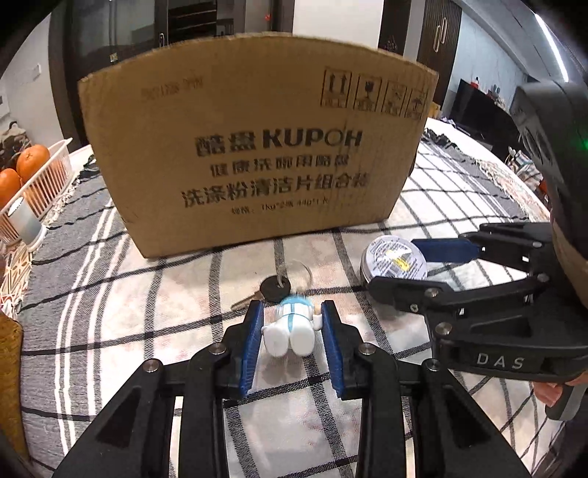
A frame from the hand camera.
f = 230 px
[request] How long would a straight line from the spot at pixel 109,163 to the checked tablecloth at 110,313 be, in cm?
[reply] 11.4 cm
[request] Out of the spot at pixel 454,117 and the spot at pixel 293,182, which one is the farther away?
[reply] the spot at pixel 454,117
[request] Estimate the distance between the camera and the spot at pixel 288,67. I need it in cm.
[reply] 8.6 cm
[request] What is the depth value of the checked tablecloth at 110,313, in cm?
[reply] 13.2 cm
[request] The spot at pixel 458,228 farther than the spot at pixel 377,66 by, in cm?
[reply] 12.9 cm
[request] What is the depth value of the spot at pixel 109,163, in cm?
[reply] 9.3 cm
